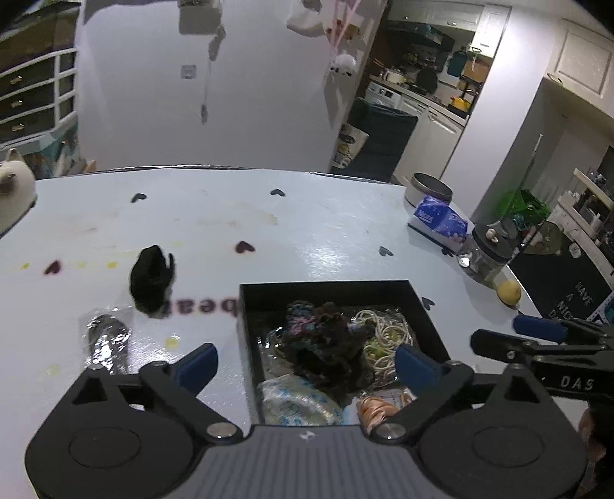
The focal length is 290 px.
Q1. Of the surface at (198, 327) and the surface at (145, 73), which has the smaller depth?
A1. the surface at (198, 327)

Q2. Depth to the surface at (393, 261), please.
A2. 458 mm

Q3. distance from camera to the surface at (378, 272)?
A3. 430 mm

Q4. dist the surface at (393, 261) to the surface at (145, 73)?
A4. 1066 mm

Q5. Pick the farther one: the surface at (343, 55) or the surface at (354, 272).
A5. the surface at (343, 55)

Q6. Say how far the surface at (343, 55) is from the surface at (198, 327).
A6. 1084 mm

